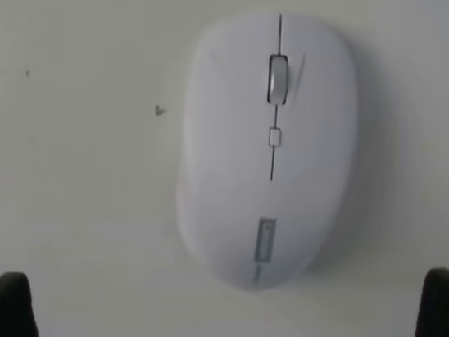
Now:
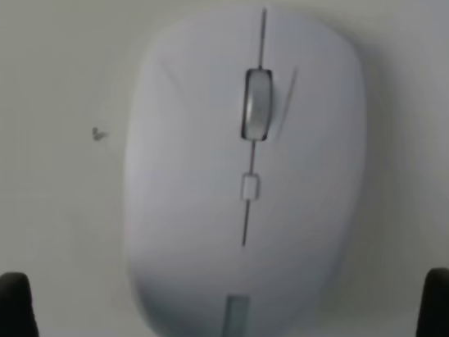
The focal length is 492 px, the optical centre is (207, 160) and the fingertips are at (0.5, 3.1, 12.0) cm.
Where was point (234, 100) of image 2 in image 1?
[261, 77]
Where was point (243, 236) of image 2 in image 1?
[271, 172]
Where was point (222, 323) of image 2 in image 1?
[256, 241]
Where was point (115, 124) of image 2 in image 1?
[172, 102]
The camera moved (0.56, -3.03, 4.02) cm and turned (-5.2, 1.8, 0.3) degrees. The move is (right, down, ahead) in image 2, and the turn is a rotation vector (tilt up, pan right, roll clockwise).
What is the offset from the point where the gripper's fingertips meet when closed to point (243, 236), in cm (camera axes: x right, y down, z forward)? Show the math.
Same point in image 1: (271, 172)
Lens distortion: small
Without the rotation = (271, 172) rotated by (5.2, -1.8, -0.3) degrees = (255, 127)
Disparity in y = 127 - 236 = -109 px
Pixels from centre = 127 - 160 = -33 px
Depth = (focal length × move down - pixels from centre × move ahead) / disparity = (492 × (-3.03) - (-33) × 4.02) / (-109) = (-1490.76 - (-132.66)) / (-109) = -1358.1 / (-109) = 12.5 cm
Right of the camera = (x - centre x) × depth / focal length = (243 - 207) × 12.5 / 492 = 0.9 cm
Down from the camera = (y - centre y) × depth / focal length = (236 - 160) × 12.5 / 492 = 1.9 cm
From the fingertips = (right, down, depth) - fingertips = (0.9, 1.9, 12.5) - (0.5, 3.1, 12.0) = (0.4, -1.2, 0.5) cm
Would closing now pinch that exact spot? maybe
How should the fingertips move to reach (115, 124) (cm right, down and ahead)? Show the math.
Same point in image 1: (172, 102)
Lens distortion: small
Without the rotation = (172, 102) rotated by (5.2, -1.8, -0.3) degrees = (155, 56)
Disparity in y = 56 - 124 = -68 px
Pixels from centre = 56 - 160 = -104 px
Depth = (focal length × move down - pixels from centre × move ahead) / disparity = (492 × (-3.03) - (-104) × 4.02) / (-68) = (-1490.76 - (-418.08)) / (-68) = -1072.68 / (-68) = 15.8 cm
Right of the camera = (x - centre x) × depth / focal length = (115 - 207) × 15.8 / 492 = -3.0 cm
Down from the camera = (y - centre y) × depth / focal length = (124 - 160) × 15.8 / 492 = -1.2 cm
From the fingertips = (right, down, depth) - fingertips = (-3.0, -1.2, 15.8) - (0.5, 3.1, 12.0) = (-3.5, -4.3, 3.8) cm
Would closing now pinch that exact spot? no
